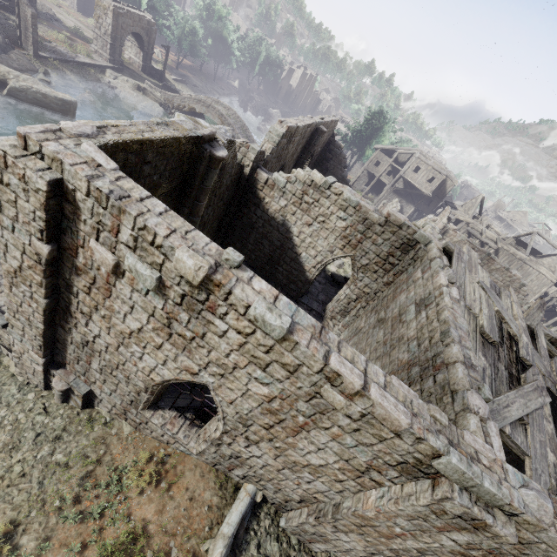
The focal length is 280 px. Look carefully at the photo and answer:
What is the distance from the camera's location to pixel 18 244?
5777 millimetres

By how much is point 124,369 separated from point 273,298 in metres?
4.94

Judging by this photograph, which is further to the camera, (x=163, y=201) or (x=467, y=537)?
(x=163, y=201)

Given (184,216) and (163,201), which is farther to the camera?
(184,216)

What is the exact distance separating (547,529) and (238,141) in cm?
1476

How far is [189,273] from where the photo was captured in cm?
460

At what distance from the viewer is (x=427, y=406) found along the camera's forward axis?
501 cm

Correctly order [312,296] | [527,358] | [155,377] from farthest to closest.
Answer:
1. [312,296]
2. [527,358]
3. [155,377]

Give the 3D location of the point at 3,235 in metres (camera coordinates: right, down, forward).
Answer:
(-5.78, -0.90, 5.85)

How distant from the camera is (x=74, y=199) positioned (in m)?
5.00

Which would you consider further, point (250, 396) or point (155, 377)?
point (155, 377)

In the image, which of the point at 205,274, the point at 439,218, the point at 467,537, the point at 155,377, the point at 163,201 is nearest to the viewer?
the point at 205,274

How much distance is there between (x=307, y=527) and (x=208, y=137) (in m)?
11.4

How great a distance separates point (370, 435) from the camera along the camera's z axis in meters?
4.99

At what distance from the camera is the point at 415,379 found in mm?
7504

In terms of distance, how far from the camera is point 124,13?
3406cm

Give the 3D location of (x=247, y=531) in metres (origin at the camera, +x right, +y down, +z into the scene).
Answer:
(-0.82, 6.72, 7.40)

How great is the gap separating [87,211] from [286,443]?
618 centimetres

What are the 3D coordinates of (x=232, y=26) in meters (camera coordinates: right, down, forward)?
(-9.19, -50.66, 56.00)

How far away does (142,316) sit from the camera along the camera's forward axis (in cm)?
595

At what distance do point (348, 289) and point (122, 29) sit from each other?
44296mm

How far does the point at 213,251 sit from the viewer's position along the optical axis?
16.4ft

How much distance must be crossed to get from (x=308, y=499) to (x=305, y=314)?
17.8 feet
